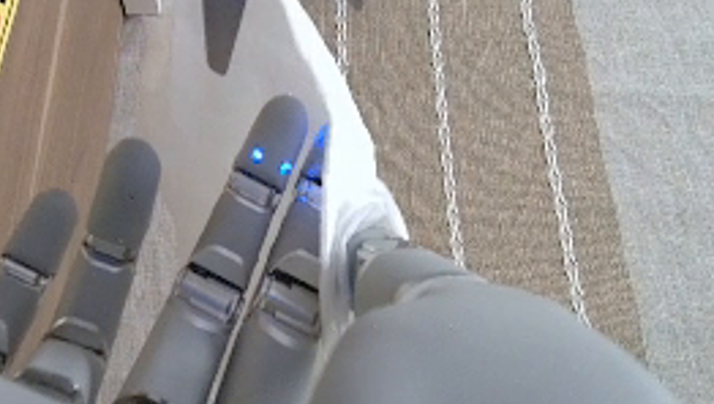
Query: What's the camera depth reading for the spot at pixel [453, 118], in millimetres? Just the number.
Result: 708
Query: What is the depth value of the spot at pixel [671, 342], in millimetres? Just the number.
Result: 626
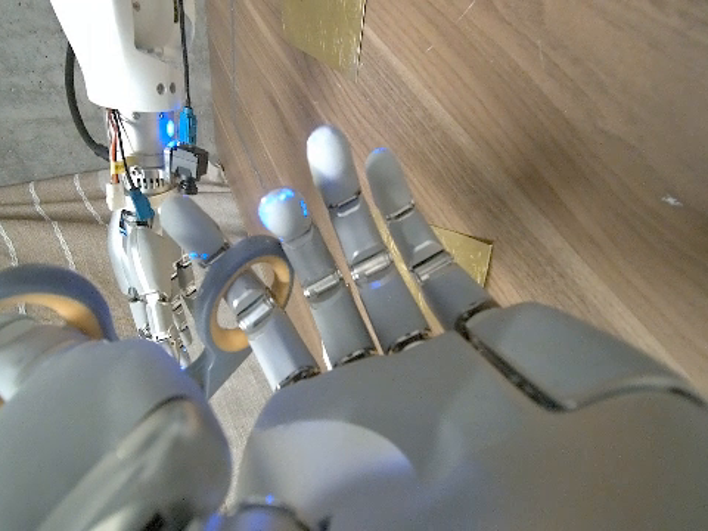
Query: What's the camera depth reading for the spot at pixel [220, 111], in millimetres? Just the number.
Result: 846
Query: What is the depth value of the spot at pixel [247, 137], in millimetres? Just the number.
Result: 694
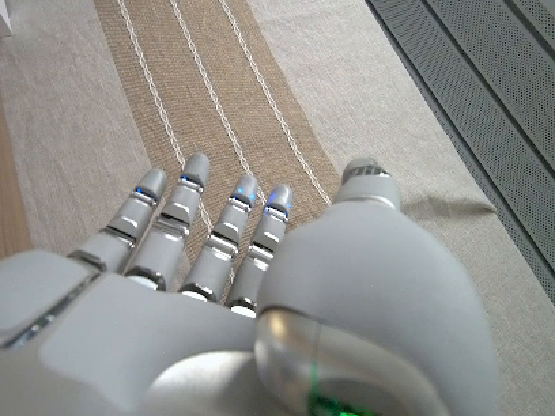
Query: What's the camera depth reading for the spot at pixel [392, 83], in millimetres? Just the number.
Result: 721
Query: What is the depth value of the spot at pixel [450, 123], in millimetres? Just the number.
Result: 1419
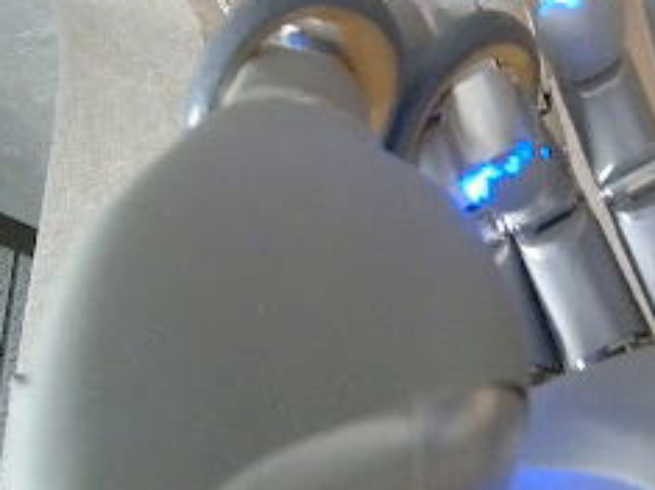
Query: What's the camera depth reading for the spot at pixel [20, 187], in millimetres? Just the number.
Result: 1857
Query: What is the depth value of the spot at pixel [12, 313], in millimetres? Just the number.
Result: 1906
